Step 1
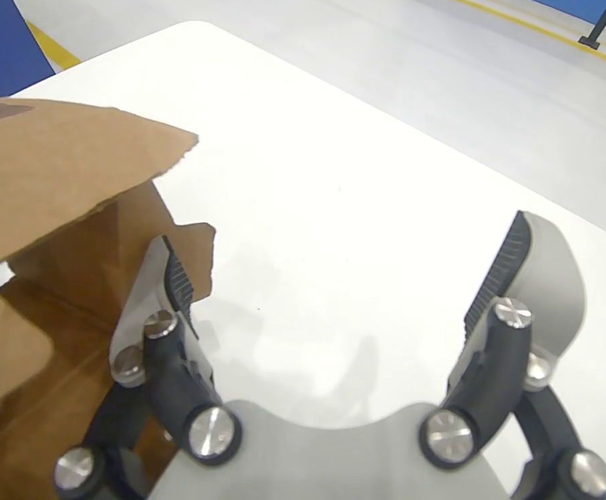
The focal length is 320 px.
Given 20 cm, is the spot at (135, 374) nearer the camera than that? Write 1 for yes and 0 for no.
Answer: 1
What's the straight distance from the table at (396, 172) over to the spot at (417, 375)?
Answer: The estimated distance from the spot at (417, 375) to the table at (396, 172) is 27 cm.
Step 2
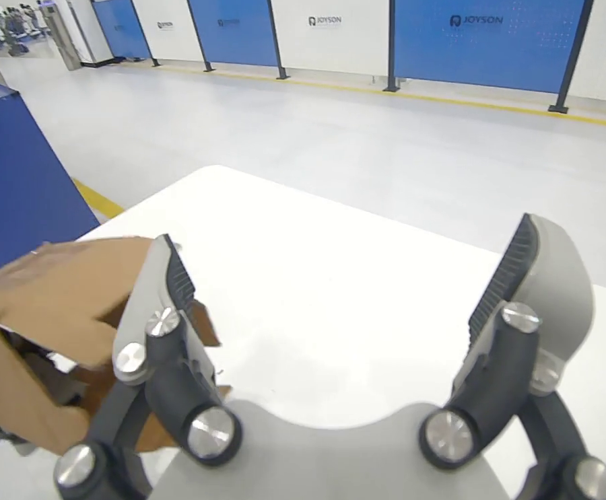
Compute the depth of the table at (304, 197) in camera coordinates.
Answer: Seen from the camera, the table at (304, 197) lies at a depth of 71 cm.
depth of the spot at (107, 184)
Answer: The scene depth at the spot at (107, 184) is 242 cm.
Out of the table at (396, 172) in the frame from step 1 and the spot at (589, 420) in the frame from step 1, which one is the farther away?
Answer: Between the table at (396, 172) in the frame from step 1 and the spot at (589, 420) in the frame from step 1, the object deeper in the scene is the table at (396, 172) in the frame from step 1.
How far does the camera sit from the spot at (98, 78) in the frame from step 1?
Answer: Seen from the camera, the spot at (98, 78) in the frame from step 1 lies at a depth of 53 cm.
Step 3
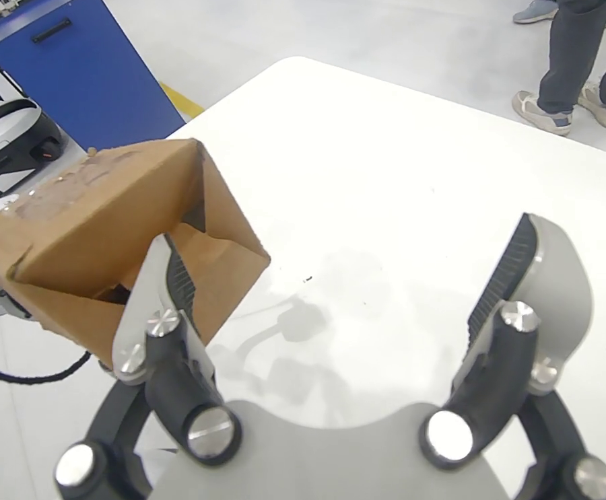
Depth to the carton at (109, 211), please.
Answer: The carton at (109, 211) lies at roughly 11 cm from the camera.
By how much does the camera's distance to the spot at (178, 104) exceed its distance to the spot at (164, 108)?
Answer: The offset in depth of the spot at (178, 104) relative to the spot at (164, 108) is 81 cm.
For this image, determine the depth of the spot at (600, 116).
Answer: The spot at (600, 116) lies at roughly 118 cm from the camera.
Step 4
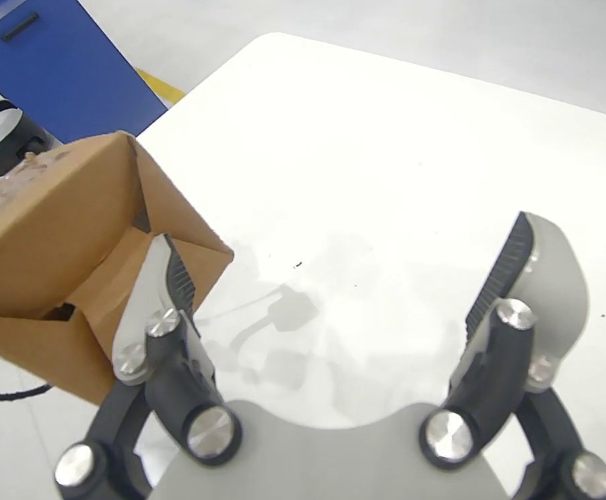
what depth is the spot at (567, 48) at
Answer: The distance between the lens and the spot at (567, 48) is 125 cm.
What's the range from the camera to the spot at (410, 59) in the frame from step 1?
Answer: The spot at (410, 59) in the frame from step 1 lies at roughly 183 cm from the camera.
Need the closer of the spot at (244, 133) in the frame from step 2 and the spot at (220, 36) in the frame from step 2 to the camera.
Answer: Between the spot at (244, 133) in the frame from step 2 and the spot at (220, 36) in the frame from step 2, the one more in the foreground is the spot at (244, 133) in the frame from step 2.
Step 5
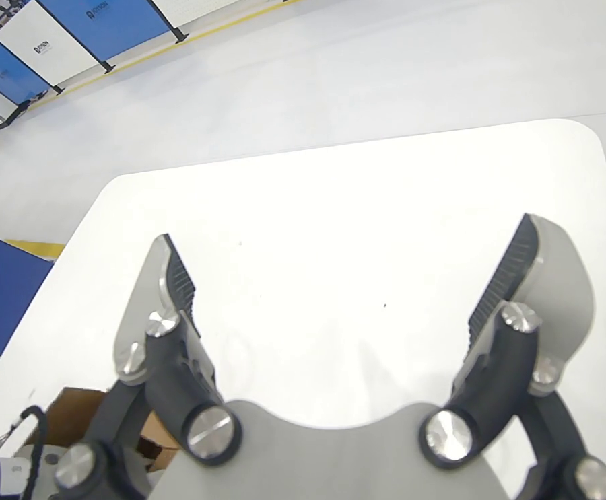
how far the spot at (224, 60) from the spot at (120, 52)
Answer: Between the spot at (224, 60) and the spot at (120, 52), the distance is 234 cm.
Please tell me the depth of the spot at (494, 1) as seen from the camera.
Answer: Looking through the camera, the spot at (494, 1) is about 150 cm away.
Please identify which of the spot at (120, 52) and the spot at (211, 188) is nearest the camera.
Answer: Of the two, the spot at (120, 52) and the spot at (211, 188), the one nearest the camera is the spot at (211, 188).
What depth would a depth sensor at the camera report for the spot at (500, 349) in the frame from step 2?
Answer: In camera coordinates, the spot at (500, 349) in the frame from step 2 has a depth of 7 cm.
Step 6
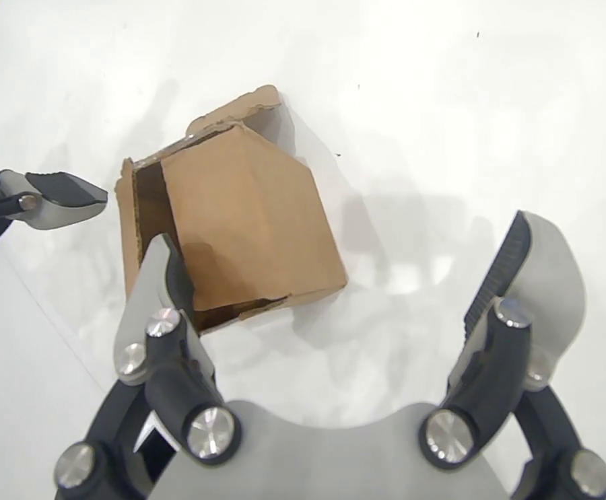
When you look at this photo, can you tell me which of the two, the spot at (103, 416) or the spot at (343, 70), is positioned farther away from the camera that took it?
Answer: Of the two, the spot at (103, 416) and the spot at (343, 70), the farther is the spot at (343, 70).
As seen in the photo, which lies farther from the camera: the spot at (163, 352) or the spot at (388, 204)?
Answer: Between the spot at (163, 352) and the spot at (388, 204), the more distant from the lens is the spot at (388, 204).
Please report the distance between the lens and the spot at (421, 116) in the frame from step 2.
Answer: The distance between the lens and the spot at (421, 116) in the frame from step 2 is 260 cm.
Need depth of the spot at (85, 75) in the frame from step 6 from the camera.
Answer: The scene depth at the spot at (85, 75) in the frame from step 6 is 30 cm.
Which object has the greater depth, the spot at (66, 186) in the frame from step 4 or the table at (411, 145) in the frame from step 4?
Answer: Between the spot at (66, 186) in the frame from step 4 and the table at (411, 145) in the frame from step 4, the one lying at greater depth is the table at (411, 145) in the frame from step 4.
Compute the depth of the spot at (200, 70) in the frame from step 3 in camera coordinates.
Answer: The depth of the spot at (200, 70) in the frame from step 3 is 246 cm.
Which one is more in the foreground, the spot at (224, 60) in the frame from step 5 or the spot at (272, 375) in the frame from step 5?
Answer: When the spot at (224, 60) in the frame from step 5 and the spot at (272, 375) in the frame from step 5 are compared by distance to the camera, the closer is the spot at (272, 375) in the frame from step 5.
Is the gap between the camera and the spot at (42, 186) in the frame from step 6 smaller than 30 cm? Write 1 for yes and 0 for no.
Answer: 1
